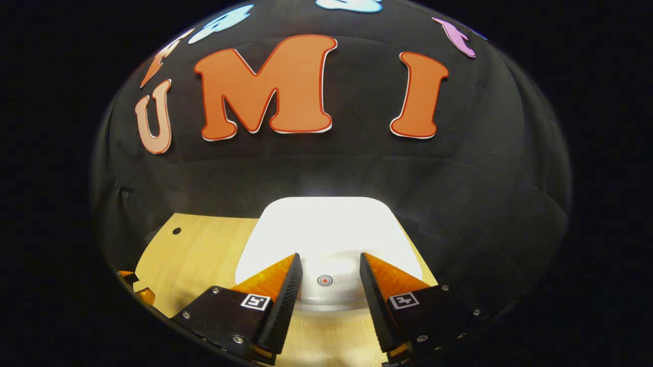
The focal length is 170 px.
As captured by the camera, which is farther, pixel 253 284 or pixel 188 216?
pixel 188 216

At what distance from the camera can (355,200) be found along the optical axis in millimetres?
274

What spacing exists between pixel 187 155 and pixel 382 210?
54.0cm

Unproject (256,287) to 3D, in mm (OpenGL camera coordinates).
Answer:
(-48, -77, -85)

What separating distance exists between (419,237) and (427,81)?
0.646 metres

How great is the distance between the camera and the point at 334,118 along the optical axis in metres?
0.345

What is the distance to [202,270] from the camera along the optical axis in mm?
317

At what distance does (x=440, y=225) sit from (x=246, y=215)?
75.3 cm

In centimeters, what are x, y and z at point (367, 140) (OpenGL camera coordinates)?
(10.2, 13.6, -39.0)

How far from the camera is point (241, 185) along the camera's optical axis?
0.456 metres

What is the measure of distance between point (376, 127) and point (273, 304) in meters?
0.414

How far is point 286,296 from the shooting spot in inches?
3.29

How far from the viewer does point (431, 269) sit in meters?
0.571

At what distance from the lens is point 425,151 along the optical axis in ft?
1.382

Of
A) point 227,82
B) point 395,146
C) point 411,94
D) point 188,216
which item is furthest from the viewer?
point 188,216

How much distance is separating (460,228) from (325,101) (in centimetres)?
67.6

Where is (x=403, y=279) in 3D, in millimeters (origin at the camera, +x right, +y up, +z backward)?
(55, -75, -92)

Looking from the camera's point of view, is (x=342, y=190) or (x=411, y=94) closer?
(x=411, y=94)

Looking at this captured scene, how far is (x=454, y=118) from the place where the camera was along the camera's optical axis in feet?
1.118

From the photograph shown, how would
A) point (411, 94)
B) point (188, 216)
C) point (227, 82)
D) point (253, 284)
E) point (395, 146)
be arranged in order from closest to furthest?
point (253, 284) → point (227, 82) → point (411, 94) → point (395, 146) → point (188, 216)

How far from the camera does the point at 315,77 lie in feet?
0.892

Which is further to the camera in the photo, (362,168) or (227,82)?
(362,168)

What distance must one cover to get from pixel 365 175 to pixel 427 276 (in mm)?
390
